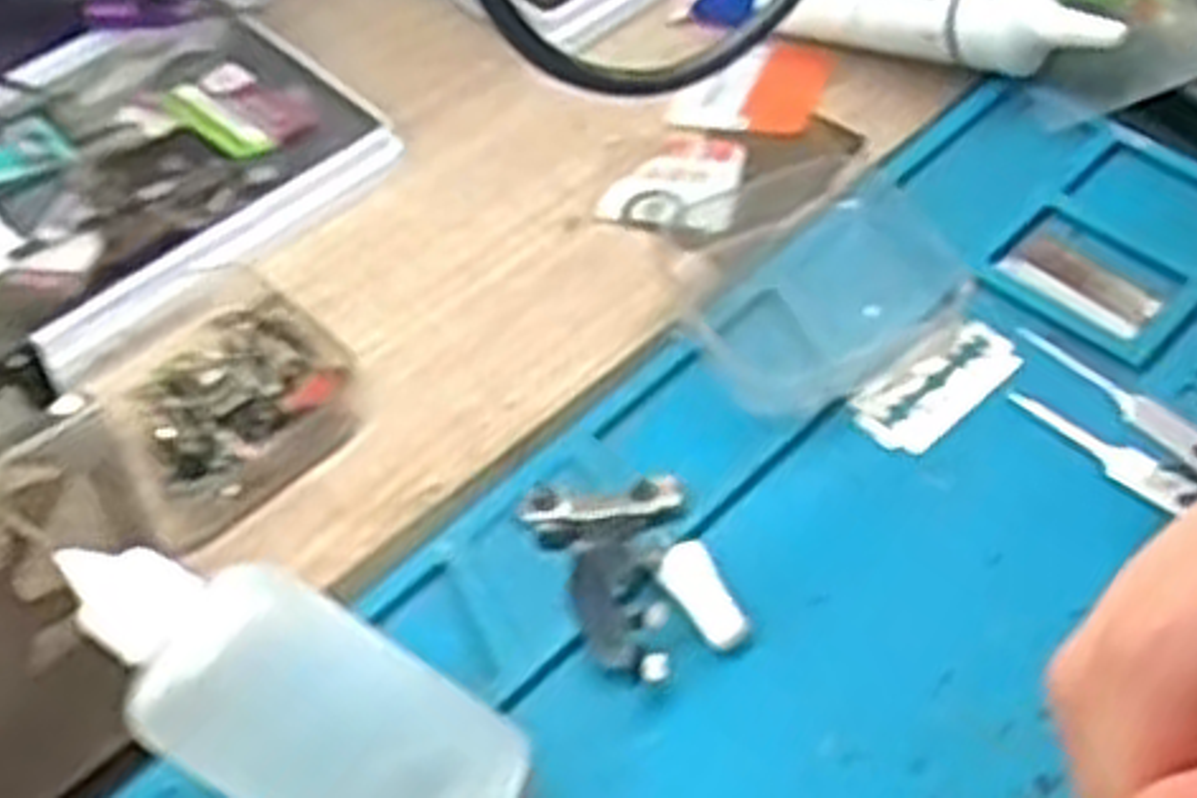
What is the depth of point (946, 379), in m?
0.38
